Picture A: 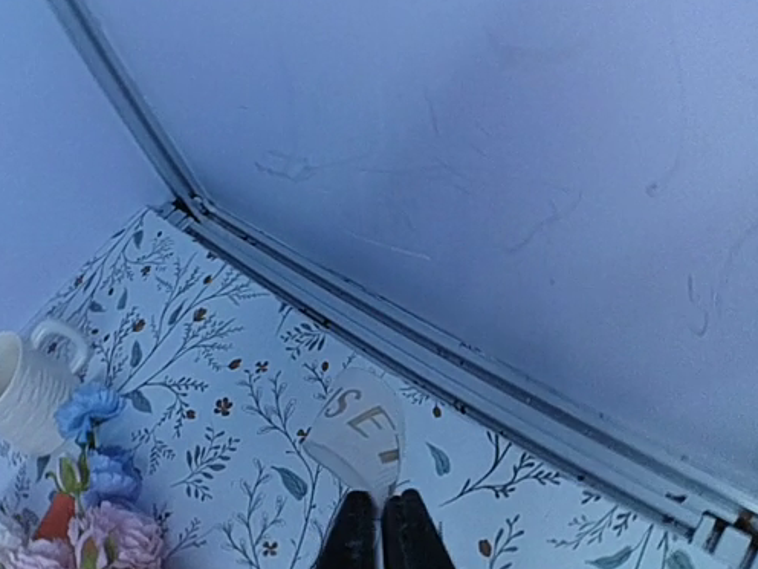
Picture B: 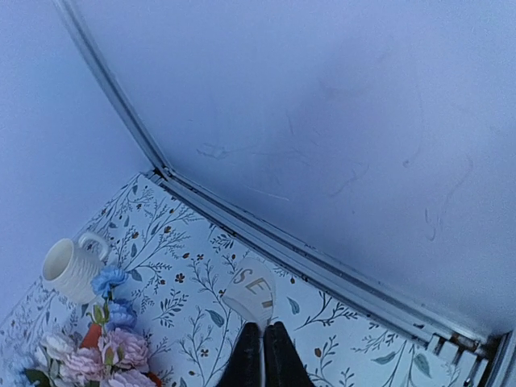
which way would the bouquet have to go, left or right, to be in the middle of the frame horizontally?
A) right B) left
A
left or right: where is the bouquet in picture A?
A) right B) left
B
